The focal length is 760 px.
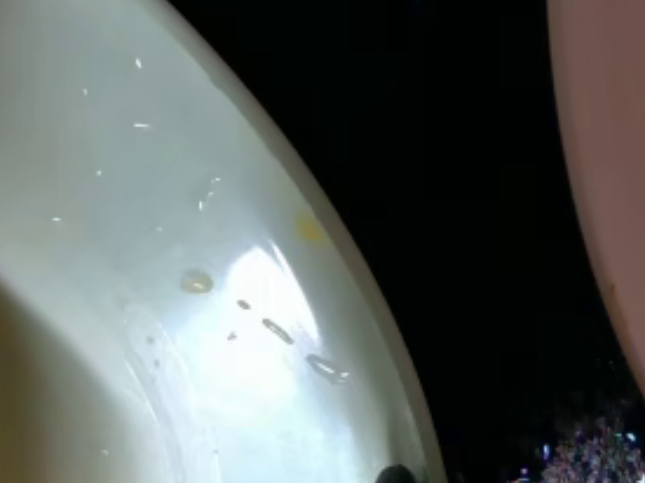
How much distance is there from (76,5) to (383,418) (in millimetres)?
63

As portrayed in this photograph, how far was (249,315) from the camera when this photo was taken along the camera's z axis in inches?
3.97

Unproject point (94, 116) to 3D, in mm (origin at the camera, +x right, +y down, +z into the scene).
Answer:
(-28, -15, 98)

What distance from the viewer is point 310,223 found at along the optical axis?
0.302 ft

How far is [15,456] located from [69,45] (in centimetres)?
6.6

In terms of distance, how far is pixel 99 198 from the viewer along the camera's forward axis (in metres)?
0.103

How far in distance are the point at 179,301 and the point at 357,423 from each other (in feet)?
0.094

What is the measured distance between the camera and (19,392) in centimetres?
12.1

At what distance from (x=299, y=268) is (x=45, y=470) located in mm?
58

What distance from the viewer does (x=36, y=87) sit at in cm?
10.1

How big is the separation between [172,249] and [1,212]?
2.6cm

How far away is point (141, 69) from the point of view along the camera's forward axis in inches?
3.68

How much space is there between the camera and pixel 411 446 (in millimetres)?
95

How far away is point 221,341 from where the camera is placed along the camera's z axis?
104mm

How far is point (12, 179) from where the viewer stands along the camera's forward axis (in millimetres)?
107

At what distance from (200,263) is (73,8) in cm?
3.4

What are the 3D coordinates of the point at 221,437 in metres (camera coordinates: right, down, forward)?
(-0.014, 0.028, 0.110)

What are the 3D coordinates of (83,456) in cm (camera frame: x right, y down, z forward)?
(-3.6, 3.2, 12.0)
